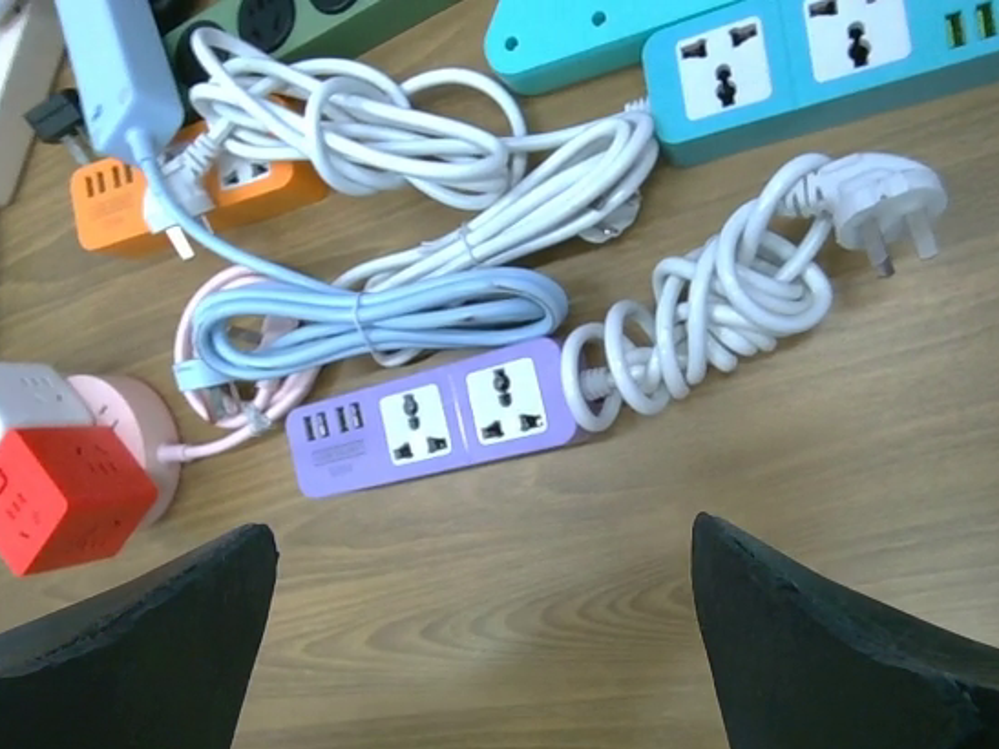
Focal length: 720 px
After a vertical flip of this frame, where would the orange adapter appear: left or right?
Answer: Left
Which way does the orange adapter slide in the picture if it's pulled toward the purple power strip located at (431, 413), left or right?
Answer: Right
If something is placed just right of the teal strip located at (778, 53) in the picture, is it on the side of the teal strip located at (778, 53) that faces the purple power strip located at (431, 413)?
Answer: No
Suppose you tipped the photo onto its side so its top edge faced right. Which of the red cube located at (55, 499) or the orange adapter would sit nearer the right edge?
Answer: The orange adapter
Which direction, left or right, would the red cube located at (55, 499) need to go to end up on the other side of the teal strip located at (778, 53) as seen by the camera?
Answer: Right
